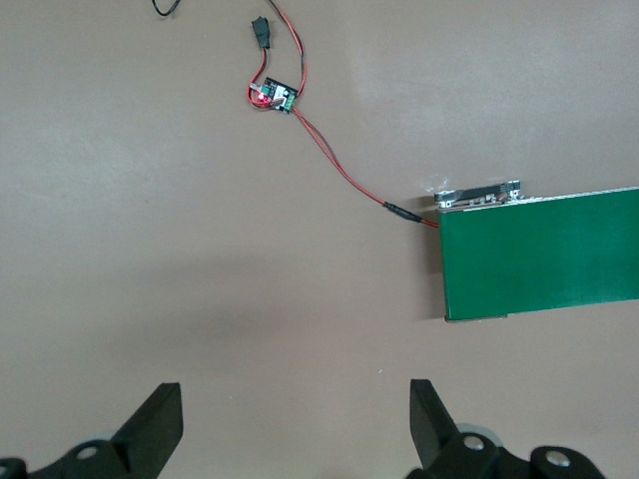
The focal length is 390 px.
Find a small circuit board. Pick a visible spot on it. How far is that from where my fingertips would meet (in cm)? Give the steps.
Where the fingertips would meet: pixel (298, 390), depth ≈ 16.4 cm
Small circuit board: pixel (276, 92), depth ≈ 54.0 cm
Ahead = object depth - fingertip depth = 54.0 - 16.4 = 37.6 cm
Right of the fingertips ≈ -5.5 cm
Down from the fingertips ≈ -27.4 cm
Distance = √(ahead² + right² + down²) = √(37.6² + (-5.5)² + (-27.4)²) = 46.8 cm
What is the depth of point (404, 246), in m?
0.583
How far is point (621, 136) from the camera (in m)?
0.543
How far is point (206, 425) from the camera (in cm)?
64.9
